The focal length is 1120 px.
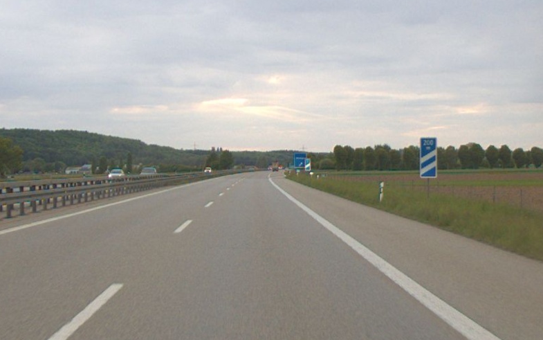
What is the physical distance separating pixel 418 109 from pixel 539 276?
90.3 feet

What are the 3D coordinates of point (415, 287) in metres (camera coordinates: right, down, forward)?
(1.90, 1.48, 14.79)

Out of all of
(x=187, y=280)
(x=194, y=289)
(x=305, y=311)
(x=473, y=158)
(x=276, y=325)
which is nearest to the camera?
(x=276, y=325)

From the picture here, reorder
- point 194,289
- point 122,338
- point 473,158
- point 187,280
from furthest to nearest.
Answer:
point 473,158, point 187,280, point 194,289, point 122,338

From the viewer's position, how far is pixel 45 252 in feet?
66.3

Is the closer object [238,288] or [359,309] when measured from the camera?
[359,309]

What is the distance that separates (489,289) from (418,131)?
29.3 meters

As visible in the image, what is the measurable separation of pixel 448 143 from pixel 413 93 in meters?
2.32

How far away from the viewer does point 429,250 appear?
2146 centimetres

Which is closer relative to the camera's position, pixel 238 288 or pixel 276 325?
pixel 276 325

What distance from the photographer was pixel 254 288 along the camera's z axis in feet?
48.0

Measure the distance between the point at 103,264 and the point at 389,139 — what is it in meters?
27.0

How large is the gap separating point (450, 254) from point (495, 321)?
9.12 metres

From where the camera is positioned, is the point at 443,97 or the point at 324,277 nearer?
the point at 324,277

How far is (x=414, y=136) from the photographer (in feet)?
144

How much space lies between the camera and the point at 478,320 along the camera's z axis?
11.6 meters

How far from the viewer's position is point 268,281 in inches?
613

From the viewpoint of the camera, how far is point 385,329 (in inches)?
436

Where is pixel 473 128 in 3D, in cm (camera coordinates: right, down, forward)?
(788, -155, 4362)

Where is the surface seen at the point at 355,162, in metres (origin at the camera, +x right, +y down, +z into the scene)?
(3.29, -0.29, 43.91)

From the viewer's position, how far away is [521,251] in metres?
21.3

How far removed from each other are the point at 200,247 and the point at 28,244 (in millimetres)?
3473

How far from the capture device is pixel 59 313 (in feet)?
39.0
